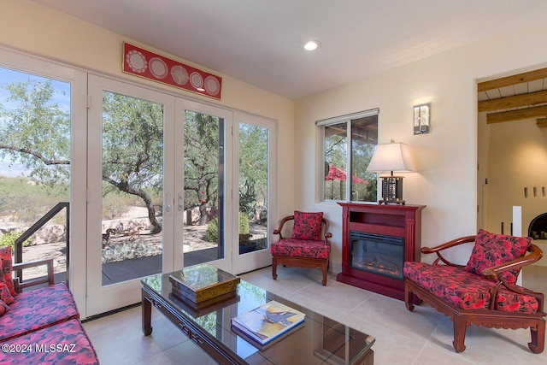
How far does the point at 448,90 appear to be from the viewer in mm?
2730

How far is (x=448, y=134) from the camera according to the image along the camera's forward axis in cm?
273

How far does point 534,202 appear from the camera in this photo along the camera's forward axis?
14.2 ft

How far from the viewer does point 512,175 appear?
450 cm

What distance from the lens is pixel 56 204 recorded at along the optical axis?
2.21m

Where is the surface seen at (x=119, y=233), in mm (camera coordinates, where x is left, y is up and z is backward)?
(1576, -524, -2566)

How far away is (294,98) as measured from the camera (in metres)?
4.23

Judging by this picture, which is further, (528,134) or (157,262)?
(528,134)

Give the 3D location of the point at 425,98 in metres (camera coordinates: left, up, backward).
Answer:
(-1.75, 0.97, -2.90)

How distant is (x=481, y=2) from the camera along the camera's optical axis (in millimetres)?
2000

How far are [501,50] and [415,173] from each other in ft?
4.53

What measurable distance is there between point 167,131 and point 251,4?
1.56 meters

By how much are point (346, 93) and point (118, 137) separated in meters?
2.92

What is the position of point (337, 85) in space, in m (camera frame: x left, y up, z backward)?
(-0.93, 1.41, -3.66)

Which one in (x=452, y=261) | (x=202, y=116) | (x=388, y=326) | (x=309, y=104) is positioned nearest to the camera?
(x=388, y=326)

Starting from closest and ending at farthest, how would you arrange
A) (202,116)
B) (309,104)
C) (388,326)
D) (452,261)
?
(388,326), (452,261), (202,116), (309,104)

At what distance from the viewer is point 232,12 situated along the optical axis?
2.13 meters

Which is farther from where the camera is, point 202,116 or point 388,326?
point 202,116

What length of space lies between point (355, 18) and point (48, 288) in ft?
10.7

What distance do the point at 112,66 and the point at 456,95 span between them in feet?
11.6

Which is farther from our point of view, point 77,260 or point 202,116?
point 202,116

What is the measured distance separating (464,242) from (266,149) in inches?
107

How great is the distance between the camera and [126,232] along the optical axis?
2607mm
